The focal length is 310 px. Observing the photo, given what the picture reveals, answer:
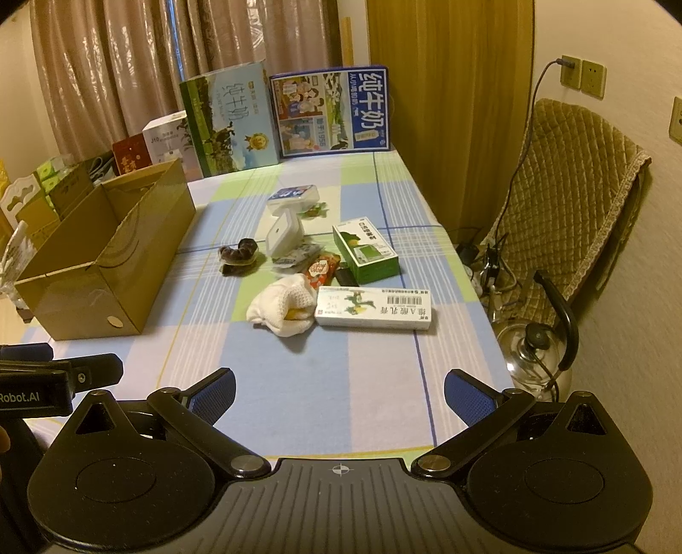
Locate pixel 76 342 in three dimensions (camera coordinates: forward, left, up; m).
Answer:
(0.375, 0.415, -0.075)

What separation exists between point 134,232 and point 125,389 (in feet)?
0.704

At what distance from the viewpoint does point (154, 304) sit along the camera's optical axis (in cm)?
42.7

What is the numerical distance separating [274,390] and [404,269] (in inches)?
9.37

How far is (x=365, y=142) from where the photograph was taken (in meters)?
0.740

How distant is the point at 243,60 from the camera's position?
4.019 ft

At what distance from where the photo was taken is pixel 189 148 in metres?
0.684

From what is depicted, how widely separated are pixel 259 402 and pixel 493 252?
29.00 inches

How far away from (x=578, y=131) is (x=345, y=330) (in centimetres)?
72.2

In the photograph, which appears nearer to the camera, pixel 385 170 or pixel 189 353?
pixel 189 353

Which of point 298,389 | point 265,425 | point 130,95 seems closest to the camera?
point 265,425

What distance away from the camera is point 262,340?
1.196 feet

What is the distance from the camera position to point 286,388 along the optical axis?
1.040 ft

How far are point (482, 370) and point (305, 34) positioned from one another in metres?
1.650

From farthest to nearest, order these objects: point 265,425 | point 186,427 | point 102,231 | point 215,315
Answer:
point 102,231, point 215,315, point 265,425, point 186,427

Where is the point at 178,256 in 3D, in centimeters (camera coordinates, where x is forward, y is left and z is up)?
(51.0, 28.3, 6.9)

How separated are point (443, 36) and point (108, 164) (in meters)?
1.702

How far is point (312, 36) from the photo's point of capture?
46.33 inches

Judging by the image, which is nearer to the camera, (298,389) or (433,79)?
(298,389)

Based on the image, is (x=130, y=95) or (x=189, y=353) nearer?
(x=189, y=353)

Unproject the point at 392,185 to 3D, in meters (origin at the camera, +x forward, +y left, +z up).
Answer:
(0.618, -0.108, 0.225)

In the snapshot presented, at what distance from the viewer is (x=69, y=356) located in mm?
356

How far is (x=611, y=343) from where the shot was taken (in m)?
0.576
